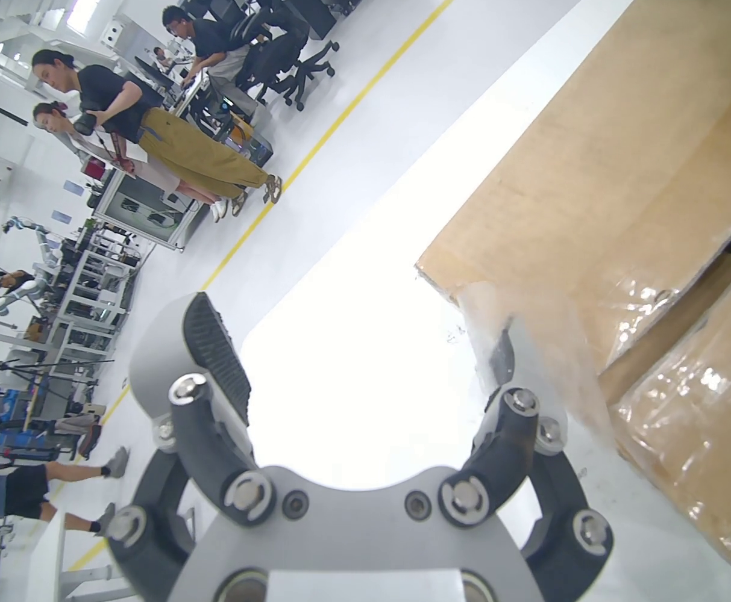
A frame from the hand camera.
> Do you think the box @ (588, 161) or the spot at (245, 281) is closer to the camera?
box @ (588, 161)
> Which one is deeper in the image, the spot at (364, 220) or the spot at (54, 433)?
spot at (54, 433)
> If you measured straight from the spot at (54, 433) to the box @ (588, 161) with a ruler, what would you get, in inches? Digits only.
202.4
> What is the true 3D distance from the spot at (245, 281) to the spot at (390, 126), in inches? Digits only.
54.7
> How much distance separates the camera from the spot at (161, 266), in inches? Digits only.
141.1
